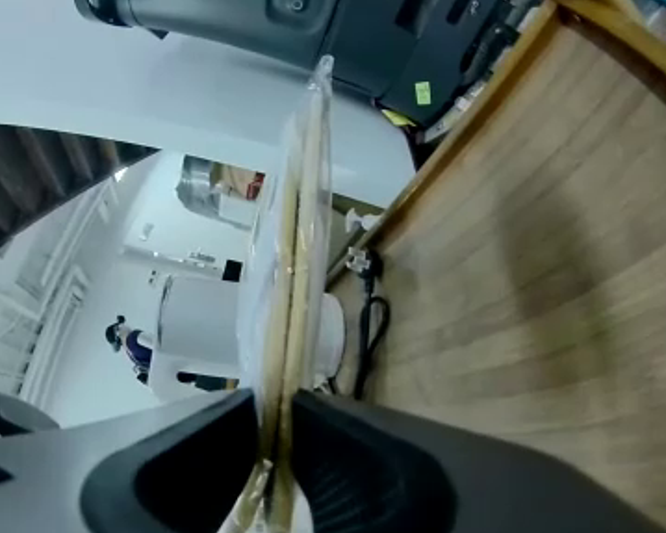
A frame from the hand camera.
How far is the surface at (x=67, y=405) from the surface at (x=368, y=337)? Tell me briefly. Approximately 11.8 feet.
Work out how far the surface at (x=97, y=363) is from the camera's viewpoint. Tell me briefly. About 7.7 feet from the camera.
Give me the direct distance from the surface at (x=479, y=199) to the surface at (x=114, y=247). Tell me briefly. Around 12.9 feet.
